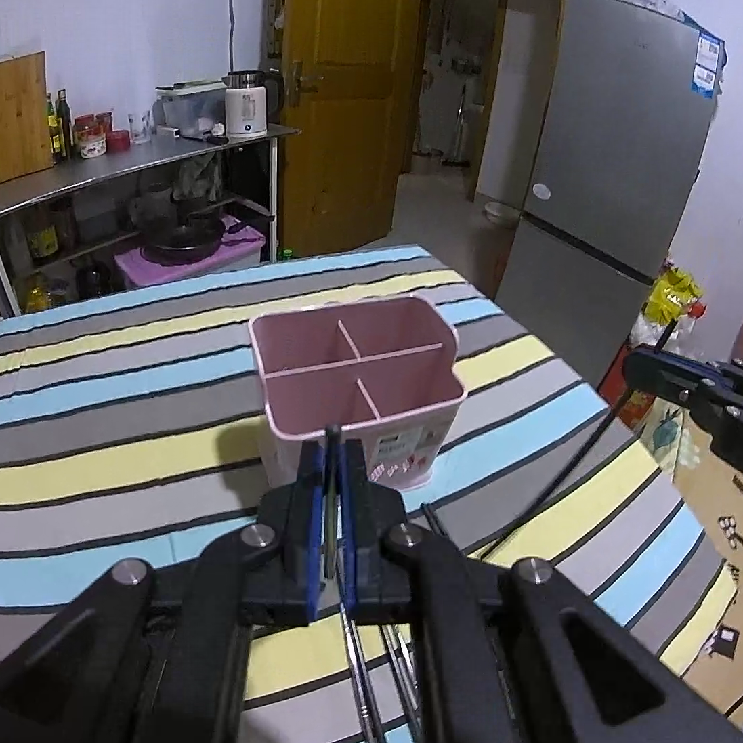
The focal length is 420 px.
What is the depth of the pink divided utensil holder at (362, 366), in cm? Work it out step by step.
Actual size ≈ 15.1 cm
Opposite edges: (265, 406), (464, 387)
Size in the image = √((464 - 265)² + (406 - 387)²) = 200 px
Distance from the camera = focal length × actual size / size in the image = 420 × 15.1 / 200 = 31.7 cm
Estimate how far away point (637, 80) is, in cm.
70.5
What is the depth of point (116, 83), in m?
1.181
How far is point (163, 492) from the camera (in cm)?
32.8
